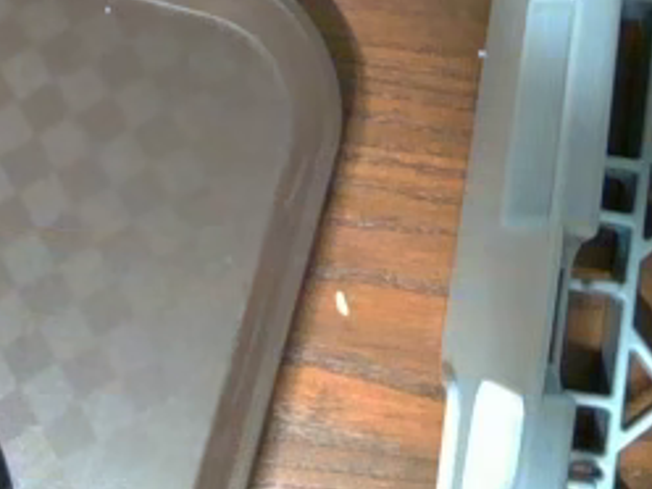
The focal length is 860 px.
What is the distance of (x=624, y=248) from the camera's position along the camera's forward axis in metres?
0.23

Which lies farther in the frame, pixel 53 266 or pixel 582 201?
pixel 53 266

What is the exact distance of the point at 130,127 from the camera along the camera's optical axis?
0.26m

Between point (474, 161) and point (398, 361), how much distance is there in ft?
0.20

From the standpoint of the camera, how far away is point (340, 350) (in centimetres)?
25.2

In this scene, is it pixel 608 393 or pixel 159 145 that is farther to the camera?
pixel 159 145

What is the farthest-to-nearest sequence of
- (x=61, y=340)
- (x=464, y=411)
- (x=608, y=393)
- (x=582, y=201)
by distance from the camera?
(x=61, y=340), (x=608, y=393), (x=464, y=411), (x=582, y=201)

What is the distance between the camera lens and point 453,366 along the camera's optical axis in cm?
22.5

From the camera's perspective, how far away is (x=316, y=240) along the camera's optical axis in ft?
0.83

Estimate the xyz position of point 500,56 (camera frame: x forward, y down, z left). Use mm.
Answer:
(228, -52, -48)

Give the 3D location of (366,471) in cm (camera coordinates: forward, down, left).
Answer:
(24.9, 6.5, -1.2)

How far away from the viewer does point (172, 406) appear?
9.78 inches

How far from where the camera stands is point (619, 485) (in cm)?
24.0

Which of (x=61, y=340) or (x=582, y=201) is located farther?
(x=61, y=340)

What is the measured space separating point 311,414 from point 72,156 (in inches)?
4.04

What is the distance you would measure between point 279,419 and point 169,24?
121mm

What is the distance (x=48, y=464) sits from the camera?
24.8 cm

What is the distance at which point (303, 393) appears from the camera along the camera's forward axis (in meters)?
0.25

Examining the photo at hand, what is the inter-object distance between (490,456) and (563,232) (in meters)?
0.05

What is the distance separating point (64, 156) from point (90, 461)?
0.09m

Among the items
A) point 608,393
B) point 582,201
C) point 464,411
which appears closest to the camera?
point 582,201

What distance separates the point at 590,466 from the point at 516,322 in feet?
0.27

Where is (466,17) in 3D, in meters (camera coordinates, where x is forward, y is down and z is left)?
(0.258, -0.070, -0.044)
